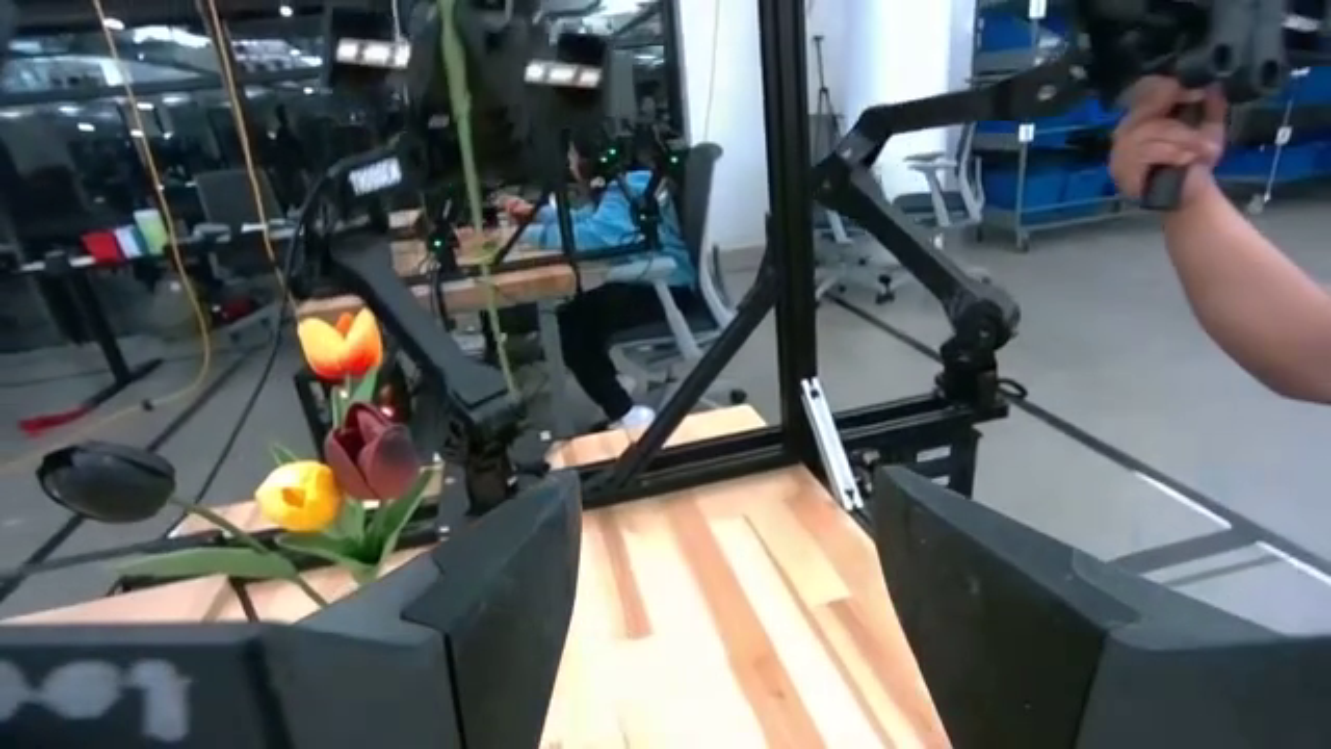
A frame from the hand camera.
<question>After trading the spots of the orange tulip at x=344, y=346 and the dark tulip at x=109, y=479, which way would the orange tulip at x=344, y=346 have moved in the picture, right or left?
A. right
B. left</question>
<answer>B. left</answer>
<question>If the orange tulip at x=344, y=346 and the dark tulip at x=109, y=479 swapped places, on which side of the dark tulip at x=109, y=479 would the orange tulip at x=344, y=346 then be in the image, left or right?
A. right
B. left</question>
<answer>B. left</answer>
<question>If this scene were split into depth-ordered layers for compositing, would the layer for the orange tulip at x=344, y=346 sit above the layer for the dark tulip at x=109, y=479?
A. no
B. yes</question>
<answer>A. no</answer>
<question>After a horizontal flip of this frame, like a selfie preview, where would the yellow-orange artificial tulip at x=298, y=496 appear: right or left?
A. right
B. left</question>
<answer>A. right</answer>
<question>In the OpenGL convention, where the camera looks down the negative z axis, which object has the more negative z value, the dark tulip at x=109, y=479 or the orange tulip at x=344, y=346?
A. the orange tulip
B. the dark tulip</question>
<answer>A. the orange tulip</answer>
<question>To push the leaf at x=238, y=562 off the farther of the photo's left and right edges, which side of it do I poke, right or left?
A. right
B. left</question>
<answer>B. left</answer>
